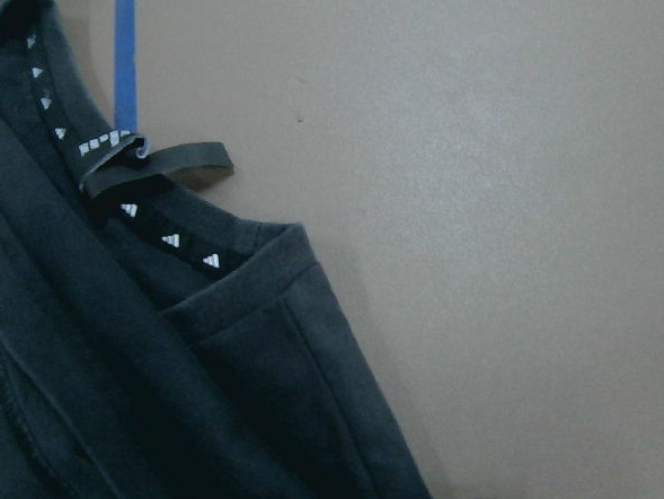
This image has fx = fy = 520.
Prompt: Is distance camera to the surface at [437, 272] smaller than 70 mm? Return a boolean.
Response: False

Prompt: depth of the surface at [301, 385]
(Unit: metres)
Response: It's roughly 0.164 m from the lens.

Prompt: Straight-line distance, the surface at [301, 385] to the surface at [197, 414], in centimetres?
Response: The distance is about 3.3 cm.

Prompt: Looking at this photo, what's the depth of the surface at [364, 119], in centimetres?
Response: The camera is 21.4 cm from the surface at [364, 119].

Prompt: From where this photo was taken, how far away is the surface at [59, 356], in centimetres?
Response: Roughly 16.5 cm.

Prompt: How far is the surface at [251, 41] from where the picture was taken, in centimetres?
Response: It's about 23.8 cm away.

